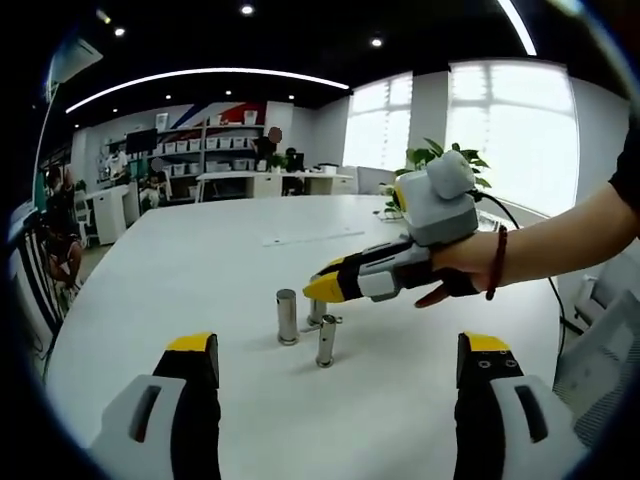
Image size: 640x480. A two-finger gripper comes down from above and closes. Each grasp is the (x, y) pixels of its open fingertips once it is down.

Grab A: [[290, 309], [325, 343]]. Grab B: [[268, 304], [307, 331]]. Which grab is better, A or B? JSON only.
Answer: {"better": "B", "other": "blocked"}

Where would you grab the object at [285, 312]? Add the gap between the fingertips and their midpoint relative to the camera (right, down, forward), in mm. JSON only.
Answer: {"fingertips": [[267, 318], [306, 317]], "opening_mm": 41, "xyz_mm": [-48, 78, 209]}

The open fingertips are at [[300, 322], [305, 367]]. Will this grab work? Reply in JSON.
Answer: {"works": false, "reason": "slips"}

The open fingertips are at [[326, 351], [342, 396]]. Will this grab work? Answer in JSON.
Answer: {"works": false, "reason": "finger_hits_object"}

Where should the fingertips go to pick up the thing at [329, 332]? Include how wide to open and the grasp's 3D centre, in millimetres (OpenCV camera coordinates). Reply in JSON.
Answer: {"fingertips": [[311, 343], [346, 338]], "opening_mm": 34, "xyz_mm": [-3, 92, 185]}

